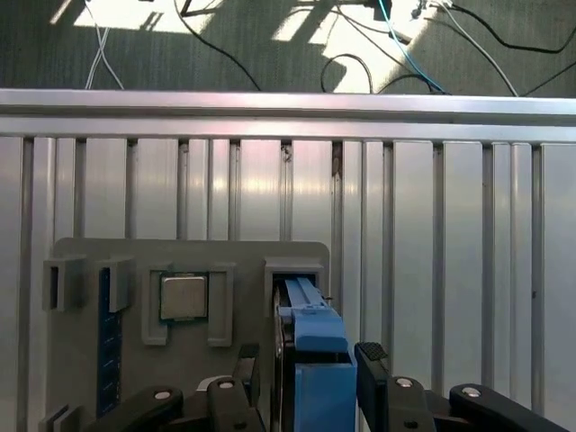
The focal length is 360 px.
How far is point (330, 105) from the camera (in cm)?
27.8
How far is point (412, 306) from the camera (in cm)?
27.9
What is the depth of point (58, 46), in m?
1.114
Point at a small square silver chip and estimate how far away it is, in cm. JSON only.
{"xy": [183, 292], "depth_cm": 25.5}
